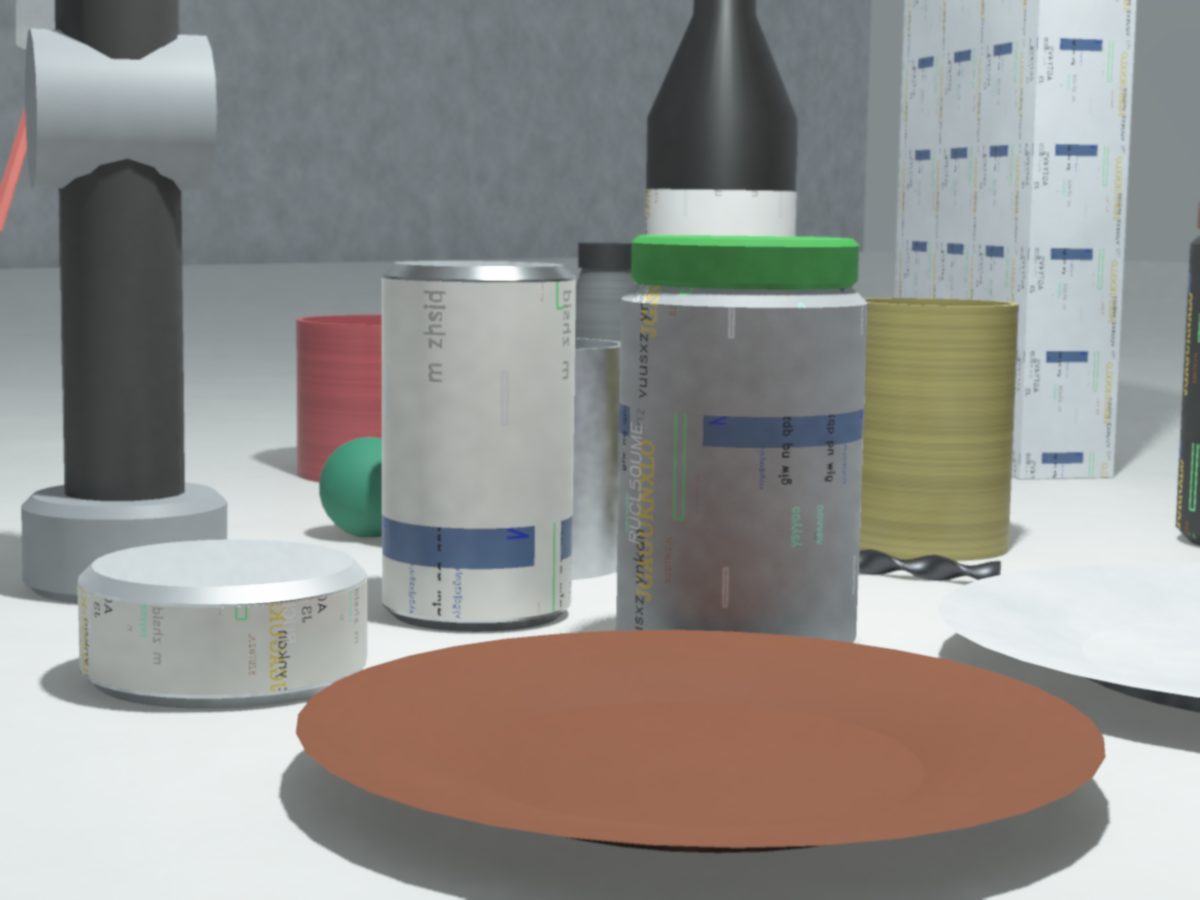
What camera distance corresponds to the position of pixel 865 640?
64.9 centimetres

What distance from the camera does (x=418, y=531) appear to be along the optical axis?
65.0 centimetres

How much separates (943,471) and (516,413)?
22.4 centimetres

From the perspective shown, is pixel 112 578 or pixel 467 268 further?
pixel 467 268

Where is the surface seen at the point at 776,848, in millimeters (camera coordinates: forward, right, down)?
(434, 39, 89)

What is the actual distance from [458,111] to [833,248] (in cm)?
411.2

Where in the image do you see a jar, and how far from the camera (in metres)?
[741,436], 0.585 metres

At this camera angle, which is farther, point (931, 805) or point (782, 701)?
point (782, 701)

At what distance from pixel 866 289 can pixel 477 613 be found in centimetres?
277.7

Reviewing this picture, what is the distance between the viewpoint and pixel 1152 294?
3.330 meters

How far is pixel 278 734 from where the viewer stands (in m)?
0.525

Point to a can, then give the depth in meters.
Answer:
(221, 622), 0.544 meters

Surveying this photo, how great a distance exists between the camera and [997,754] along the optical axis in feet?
1.569

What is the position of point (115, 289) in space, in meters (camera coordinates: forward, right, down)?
(0.686, -0.171, -0.057)

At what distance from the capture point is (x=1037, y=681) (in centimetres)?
59.6

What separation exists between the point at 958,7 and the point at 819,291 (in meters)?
0.570

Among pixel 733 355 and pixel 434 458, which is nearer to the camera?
pixel 733 355

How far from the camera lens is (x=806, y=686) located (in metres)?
0.551

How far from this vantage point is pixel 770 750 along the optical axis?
0.502 meters
